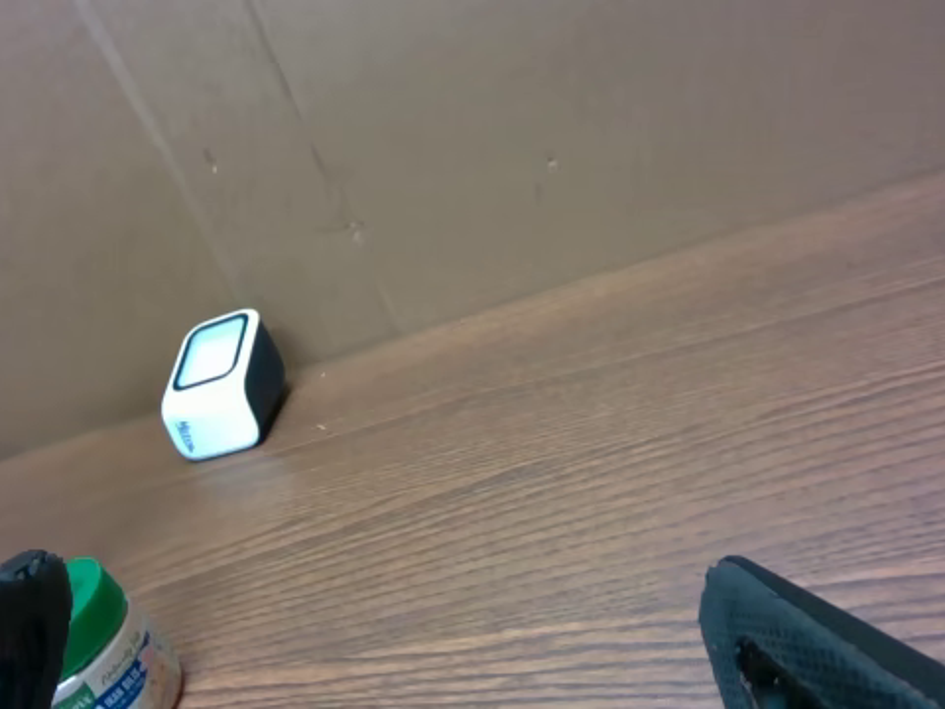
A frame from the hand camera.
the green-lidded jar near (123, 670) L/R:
left
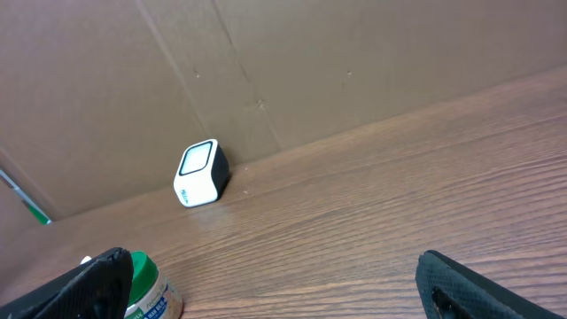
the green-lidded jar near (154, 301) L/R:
left
